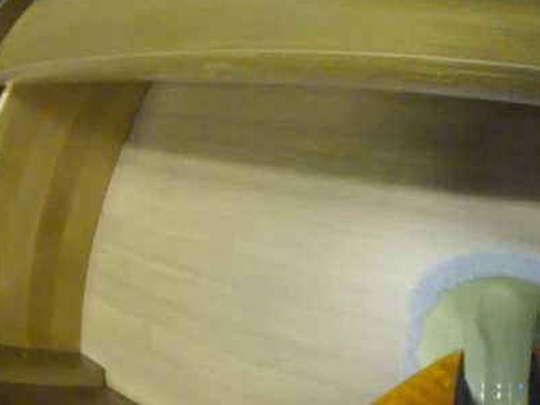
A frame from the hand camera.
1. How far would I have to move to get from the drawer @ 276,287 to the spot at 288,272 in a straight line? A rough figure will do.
11 mm
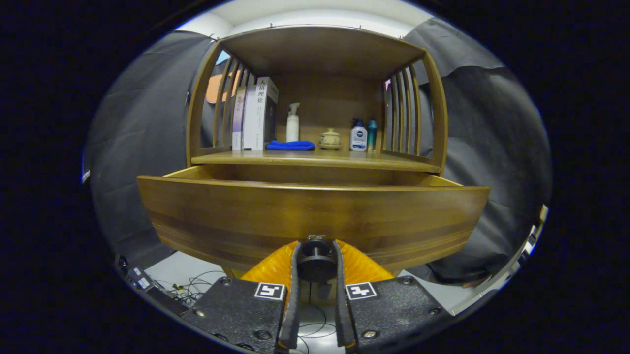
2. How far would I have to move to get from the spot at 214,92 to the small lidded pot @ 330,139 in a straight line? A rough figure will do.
970 mm
